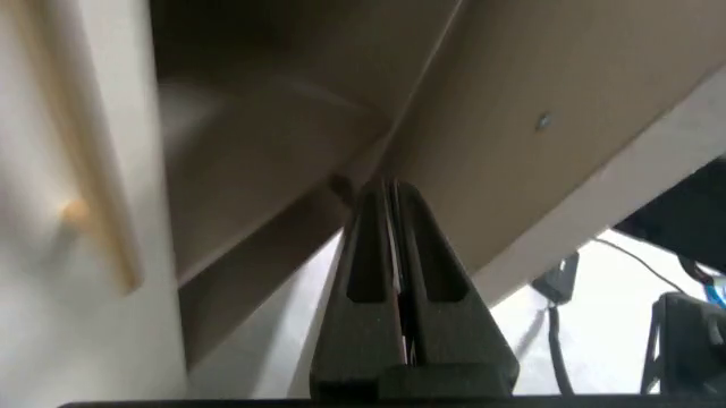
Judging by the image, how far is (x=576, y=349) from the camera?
2.960 ft

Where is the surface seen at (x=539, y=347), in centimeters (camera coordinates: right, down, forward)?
(42.5, 33.5, 87.8)

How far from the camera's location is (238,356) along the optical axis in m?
0.66

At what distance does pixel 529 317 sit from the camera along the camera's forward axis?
918 mm

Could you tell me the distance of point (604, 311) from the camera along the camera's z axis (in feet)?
3.20

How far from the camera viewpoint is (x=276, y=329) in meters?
0.71

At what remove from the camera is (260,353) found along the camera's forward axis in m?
0.68

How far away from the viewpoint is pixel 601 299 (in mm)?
994

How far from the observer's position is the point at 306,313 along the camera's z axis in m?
0.76

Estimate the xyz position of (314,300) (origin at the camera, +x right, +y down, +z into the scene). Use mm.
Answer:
(-98, 195, 775)

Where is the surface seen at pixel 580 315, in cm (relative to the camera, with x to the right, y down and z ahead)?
(56.9, 28.2, 95.5)

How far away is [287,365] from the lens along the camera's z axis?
68.8 cm
